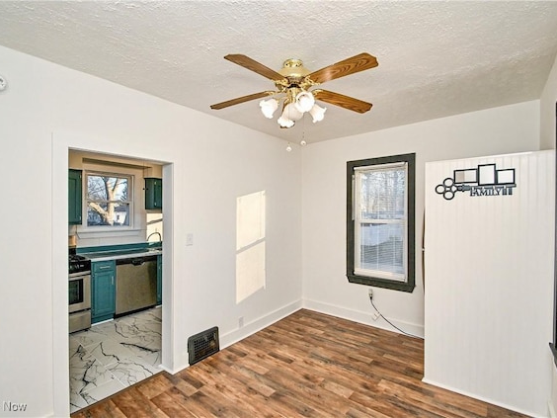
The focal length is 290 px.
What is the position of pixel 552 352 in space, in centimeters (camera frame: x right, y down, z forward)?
(189, 99, 197)

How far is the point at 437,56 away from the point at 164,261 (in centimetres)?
287

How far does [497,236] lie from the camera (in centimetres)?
230

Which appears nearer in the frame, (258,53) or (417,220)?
(258,53)

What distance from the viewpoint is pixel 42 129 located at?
82.6 inches

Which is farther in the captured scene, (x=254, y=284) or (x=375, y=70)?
(x=254, y=284)

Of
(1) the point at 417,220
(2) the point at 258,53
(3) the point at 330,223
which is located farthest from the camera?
(3) the point at 330,223

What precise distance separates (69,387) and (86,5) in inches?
105

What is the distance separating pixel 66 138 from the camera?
2.20 metres

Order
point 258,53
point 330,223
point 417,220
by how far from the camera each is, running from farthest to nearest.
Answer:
point 330,223 → point 417,220 → point 258,53

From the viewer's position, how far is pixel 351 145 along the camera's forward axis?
4.09 meters

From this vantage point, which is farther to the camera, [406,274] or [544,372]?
[406,274]

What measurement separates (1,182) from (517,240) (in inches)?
143

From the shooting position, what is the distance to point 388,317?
3.77m

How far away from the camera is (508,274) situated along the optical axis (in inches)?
88.6

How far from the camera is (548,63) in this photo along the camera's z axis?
6.69 ft

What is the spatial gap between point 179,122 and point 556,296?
11.2 ft

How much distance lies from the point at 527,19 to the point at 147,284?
507cm

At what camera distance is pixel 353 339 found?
11.5ft

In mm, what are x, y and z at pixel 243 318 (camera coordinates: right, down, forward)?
(-424, 1340, 3611)

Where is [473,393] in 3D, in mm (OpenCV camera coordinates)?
(1623, 1534, 2394)

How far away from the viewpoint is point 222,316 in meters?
3.36

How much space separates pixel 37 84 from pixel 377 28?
2.26 metres
